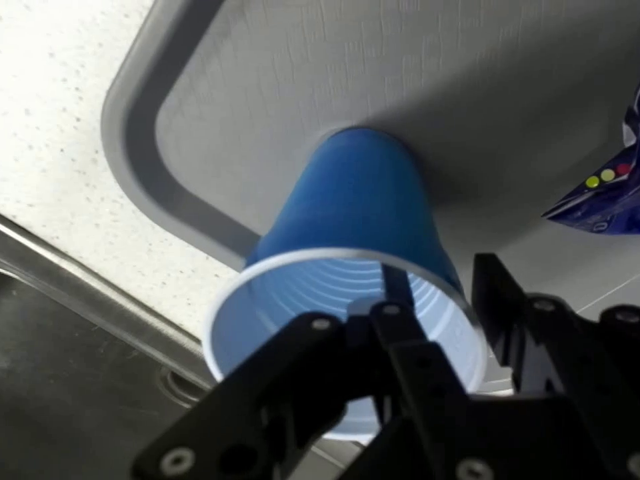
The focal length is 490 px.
Tell me how far it is between the surface at (265, 382) and the surface at (247, 55). In inches, please. Use a full sentence. Answer: The real-world distance between the surface at (265, 382) and the surface at (247, 55) is approximately 6.2 in.
The surface at (96, 280) — depth (inches)? Use a full sentence. Answer: The surface at (96, 280) lies at roughly 12.3 in from the camera.
In terms of distance from the camera, by what margin does the surface at (177, 277) exceed the surface at (265, 382) (inches)? Use a full sentence. Answer: The depth of the surface at (177, 277) exceeds that of the surface at (265, 382) by 8.0 in.
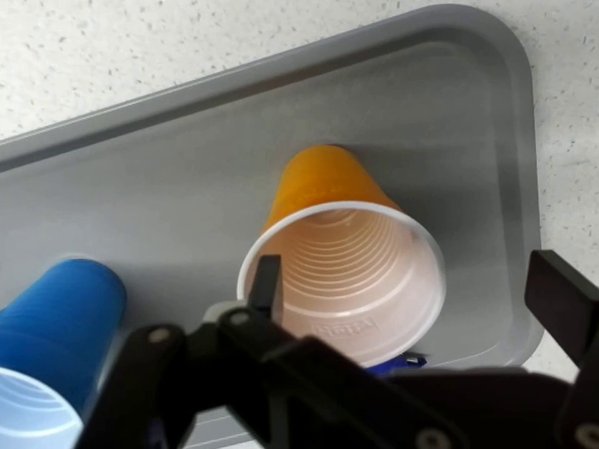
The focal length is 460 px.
Tell me how far it is between the surface at (248, 38) and the surface at (100, 348). In inches, please. Use a full sentence. Answer: The real-world distance between the surface at (248, 38) and the surface at (100, 348) is approximately 8.0 in.
The surface at (180, 81) — depth (inches)? Use a full sentence. Answer: The surface at (180, 81) lies at roughly 10.5 in from the camera.
In terms of distance from the camera, by what margin does the surface at (248, 38) exceed the orange cup at (321, 178) (inches)? Use a full sentence. Answer: The depth of the surface at (248, 38) exceeds that of the orange cup at (321, 178) by 1.7 in.
